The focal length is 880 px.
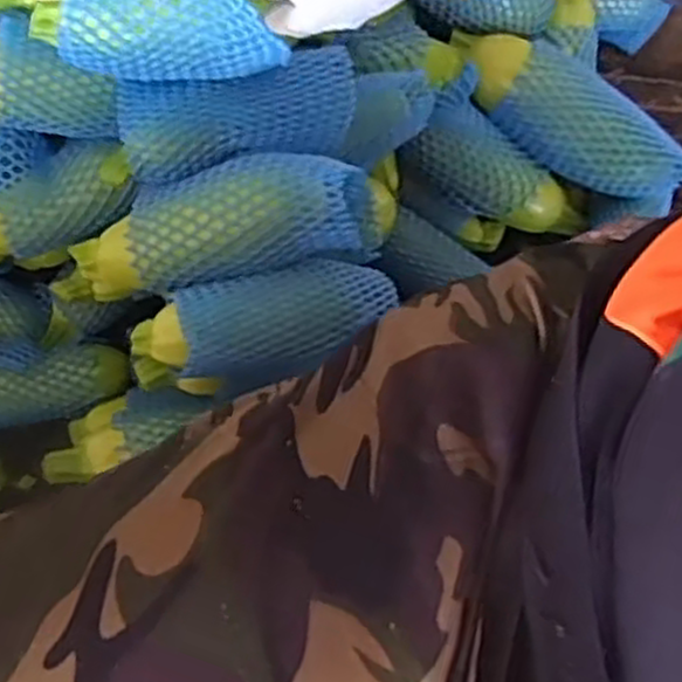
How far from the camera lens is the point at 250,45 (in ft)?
1.883

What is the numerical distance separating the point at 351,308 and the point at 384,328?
0.179 metres

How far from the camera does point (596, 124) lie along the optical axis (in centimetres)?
80.0

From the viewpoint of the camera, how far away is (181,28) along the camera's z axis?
0.559 metres

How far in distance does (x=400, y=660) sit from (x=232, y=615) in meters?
0.077

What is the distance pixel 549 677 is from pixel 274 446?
0.140 metres

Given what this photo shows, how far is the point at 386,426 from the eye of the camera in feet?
1.342

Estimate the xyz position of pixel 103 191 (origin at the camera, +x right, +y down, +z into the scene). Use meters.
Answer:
(-0.180, -0.113, 0.641)

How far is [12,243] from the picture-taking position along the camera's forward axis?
0.666m

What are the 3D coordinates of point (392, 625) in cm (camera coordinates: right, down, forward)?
(1.8, 11.7, 37.5)

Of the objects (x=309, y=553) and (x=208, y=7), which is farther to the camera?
(x=208, y=7)

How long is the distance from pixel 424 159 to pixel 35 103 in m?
0.357

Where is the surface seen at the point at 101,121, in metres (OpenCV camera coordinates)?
(-0.177, -0.162, 0.625)

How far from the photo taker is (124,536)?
1.173ft

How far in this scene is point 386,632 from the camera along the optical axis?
374 millimetres

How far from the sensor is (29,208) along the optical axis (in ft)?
2.138

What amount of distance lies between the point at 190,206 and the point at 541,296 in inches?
10.44

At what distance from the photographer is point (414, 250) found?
828 mm

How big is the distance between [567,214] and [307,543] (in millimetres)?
563
